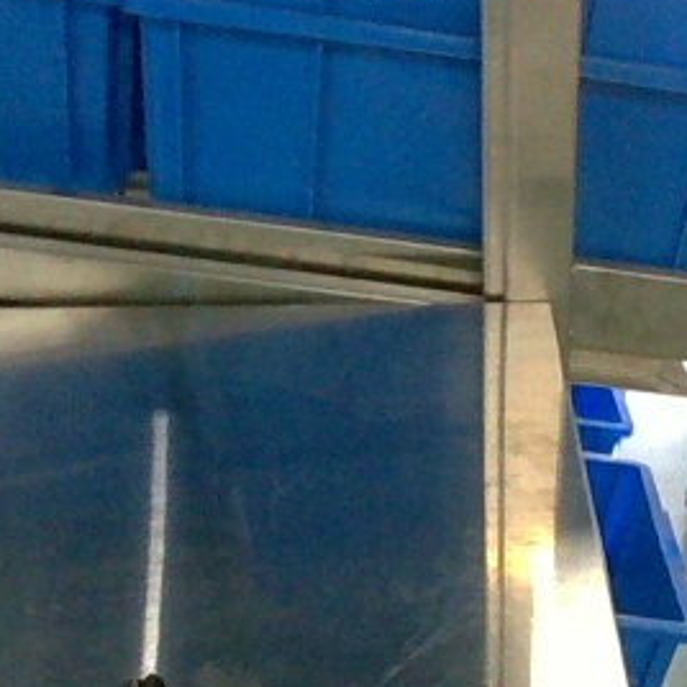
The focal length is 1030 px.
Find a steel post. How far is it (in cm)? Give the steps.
Location: (537, 70)
Edge pixels: (485, 71), (580, 71)
Span in the image = 580 − 485 = 95 px
Real span ≈ 6.2 cm
Distance from the camera = focal length × real span / span in the image = 1030 × 6.2 / 95 = 67.2 cm
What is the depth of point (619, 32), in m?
0.746
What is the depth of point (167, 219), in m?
0.773
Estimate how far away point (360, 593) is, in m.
0.458
